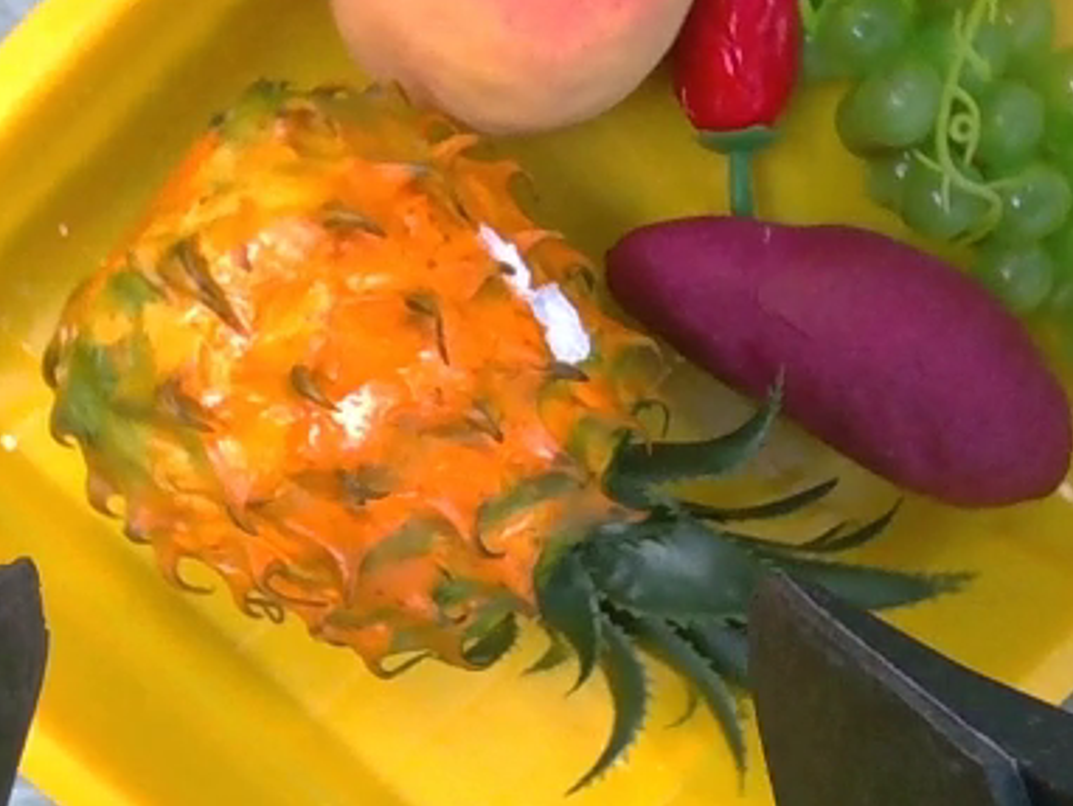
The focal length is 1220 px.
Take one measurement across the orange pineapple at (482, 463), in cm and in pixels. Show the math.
Real span: about 7.9 cm
Endpoints: (323, 640), (613, 319)
Apparent span = sqrt((613 - 323)^2 + (640 - 319)^2) = 433 px
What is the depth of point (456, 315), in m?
0.200
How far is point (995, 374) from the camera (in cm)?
25.6
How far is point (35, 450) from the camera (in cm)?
29.1
